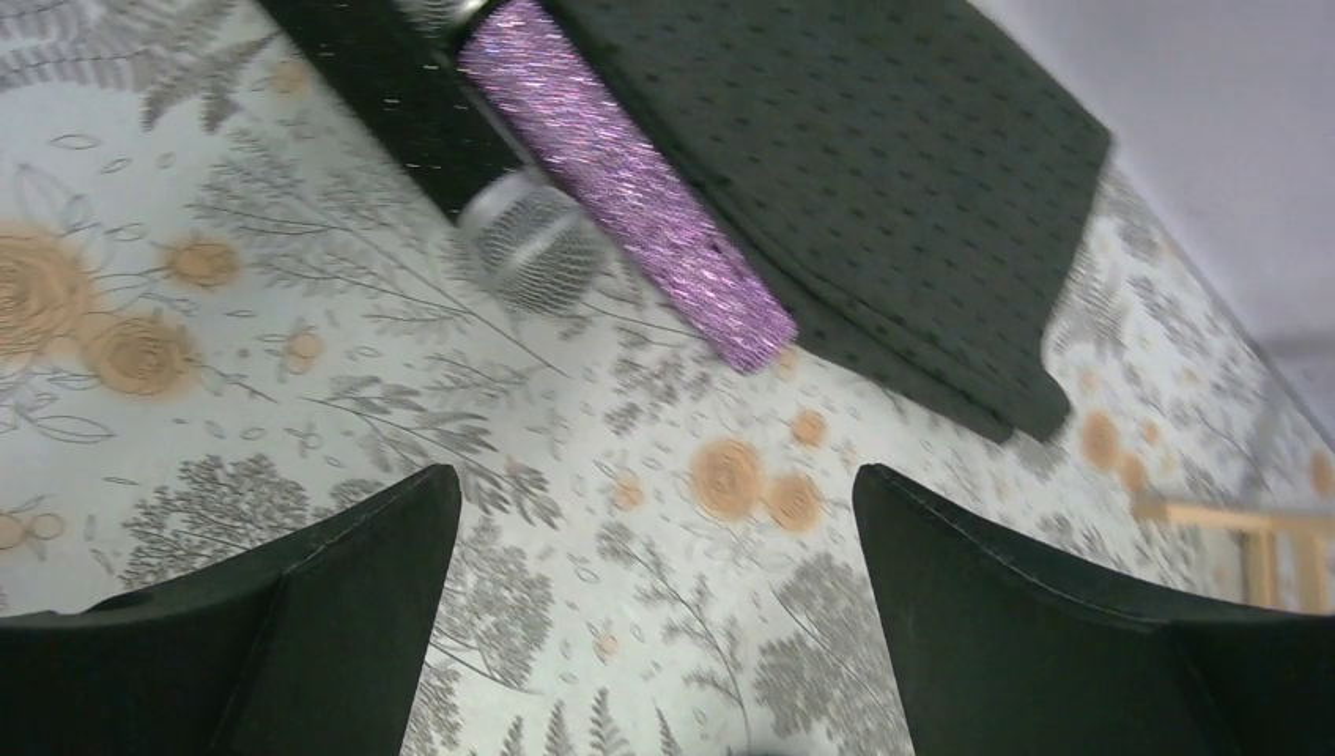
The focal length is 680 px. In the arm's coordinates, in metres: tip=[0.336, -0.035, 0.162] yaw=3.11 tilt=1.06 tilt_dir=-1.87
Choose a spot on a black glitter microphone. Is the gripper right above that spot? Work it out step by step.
Black glitter microphone: pixel (536, 243)
Spot straight below the gripper: (508, 468)
Error right in the picture ≈ -0.004 m
Error up in the picture ≈ 0.083 m
Picture right, in the arm's axes = (cos(yaw), sin(yaw)) = (cos(3.11), sin(3.11)) = (-1.000, 0.032)
Picture up, in the arm's axes = (-sin(yaw), cos(yaw)) = (-0.032, -1.000)
Move = error right × picture right + error up × picture up = -0.004 × (-1.000, 0.032) + 0.083 × (-0.032, -1.000) = (0.001, -0.083) m
Goal = tip + move = (0.336, -0.035) + (0.001, -0.083) = (0.337, -0.118) m
Length of the move = √(0.001² + (-0.083)²) = 0.083 m
Lined up (within 0.02 m)? 0.083 ≥ 0.02, so no
